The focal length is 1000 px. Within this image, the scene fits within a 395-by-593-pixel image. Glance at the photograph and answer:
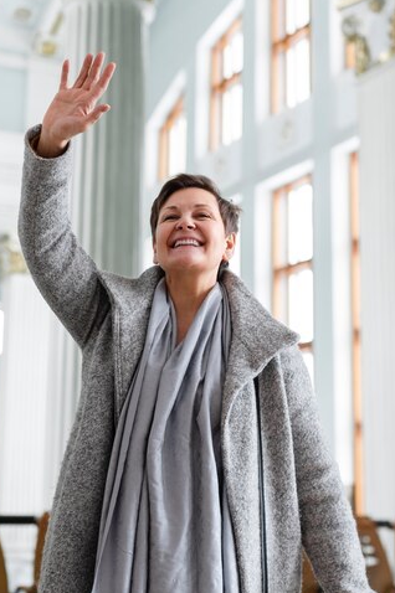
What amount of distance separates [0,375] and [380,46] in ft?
27.9

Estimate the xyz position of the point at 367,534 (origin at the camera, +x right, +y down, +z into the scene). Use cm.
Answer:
(130, 182, 772)

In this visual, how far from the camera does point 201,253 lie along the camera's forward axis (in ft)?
7.43

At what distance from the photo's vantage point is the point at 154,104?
18.8 m

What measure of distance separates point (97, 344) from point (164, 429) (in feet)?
0.93

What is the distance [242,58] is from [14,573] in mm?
8307

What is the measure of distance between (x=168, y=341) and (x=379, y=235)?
23.9 feet

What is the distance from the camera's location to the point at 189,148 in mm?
17123

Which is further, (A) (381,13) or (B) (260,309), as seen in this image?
(A) (381,13)

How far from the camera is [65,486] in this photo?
2.12m

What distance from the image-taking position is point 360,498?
1206 cm

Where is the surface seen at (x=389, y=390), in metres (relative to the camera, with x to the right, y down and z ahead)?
(1.71, 0.84, 8.98)

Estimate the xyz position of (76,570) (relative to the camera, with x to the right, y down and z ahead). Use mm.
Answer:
(-250, 565, 2077)

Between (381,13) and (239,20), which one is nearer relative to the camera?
(381,13)

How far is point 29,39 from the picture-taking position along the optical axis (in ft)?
48.8

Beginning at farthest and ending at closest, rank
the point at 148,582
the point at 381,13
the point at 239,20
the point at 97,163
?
the point at 239,20 > the point at 381,13 > the point at 97,163 > the point at 148,582

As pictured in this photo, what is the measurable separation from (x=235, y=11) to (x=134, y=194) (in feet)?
30.3

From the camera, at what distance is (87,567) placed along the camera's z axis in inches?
82.6

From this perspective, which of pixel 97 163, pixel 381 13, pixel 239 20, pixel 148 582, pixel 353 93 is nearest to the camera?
pixel 148 582

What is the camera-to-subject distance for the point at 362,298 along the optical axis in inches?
373

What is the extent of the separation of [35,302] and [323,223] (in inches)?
203

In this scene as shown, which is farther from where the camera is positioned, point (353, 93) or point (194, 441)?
point (353, 93)

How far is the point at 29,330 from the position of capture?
50.5 feet
